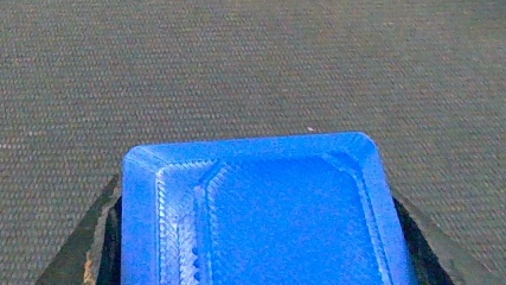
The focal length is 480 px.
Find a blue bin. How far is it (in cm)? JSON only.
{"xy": [266, 248], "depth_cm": 6.9}
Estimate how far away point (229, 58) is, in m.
0.189
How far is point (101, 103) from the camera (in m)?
0.177
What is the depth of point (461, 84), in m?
0.182
